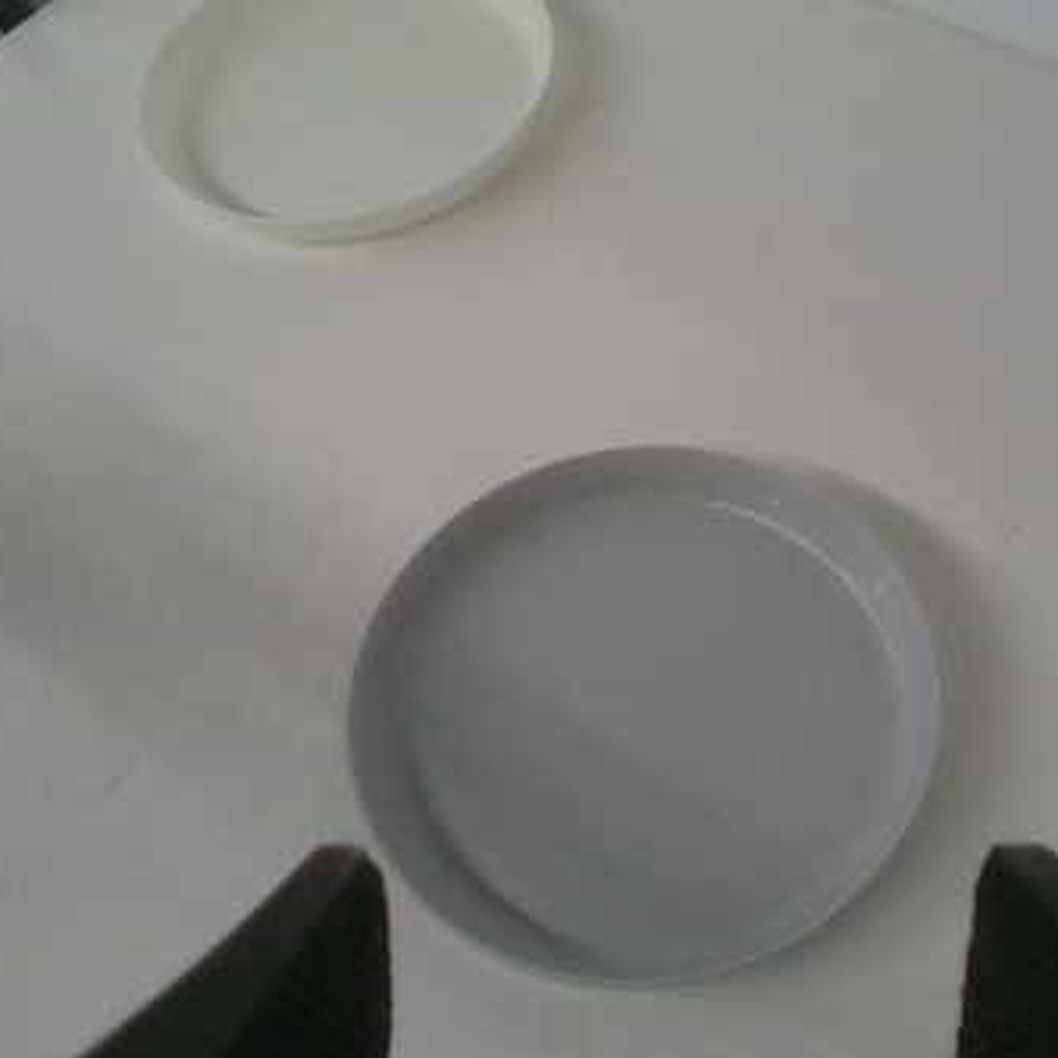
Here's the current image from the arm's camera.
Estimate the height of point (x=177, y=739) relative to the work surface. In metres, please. 0.000
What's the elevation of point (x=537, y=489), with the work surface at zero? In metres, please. 0.019
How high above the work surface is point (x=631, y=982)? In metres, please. 0.018
